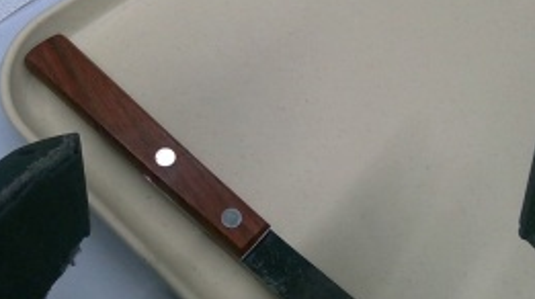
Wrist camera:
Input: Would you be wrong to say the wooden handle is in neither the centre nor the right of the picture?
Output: no
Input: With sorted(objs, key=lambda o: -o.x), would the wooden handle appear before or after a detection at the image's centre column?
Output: after
